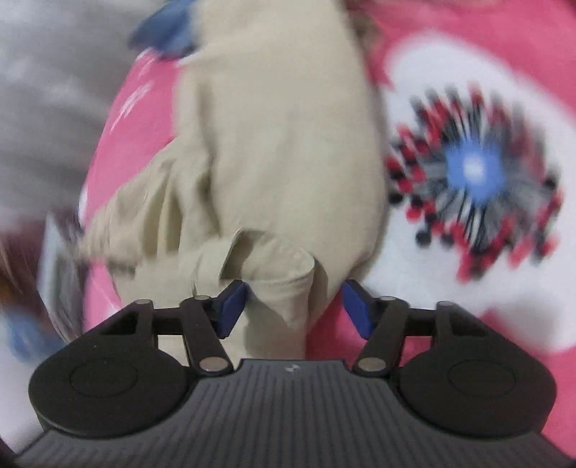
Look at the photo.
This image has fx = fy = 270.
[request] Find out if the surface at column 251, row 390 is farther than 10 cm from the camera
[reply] No
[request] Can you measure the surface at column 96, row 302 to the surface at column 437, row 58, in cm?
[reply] 61.4 cm
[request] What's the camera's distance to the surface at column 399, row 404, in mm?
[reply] 43 mm
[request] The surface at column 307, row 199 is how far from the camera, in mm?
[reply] 168 mm
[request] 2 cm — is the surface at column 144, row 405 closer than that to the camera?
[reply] No
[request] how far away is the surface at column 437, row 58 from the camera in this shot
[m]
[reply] 0.177 m
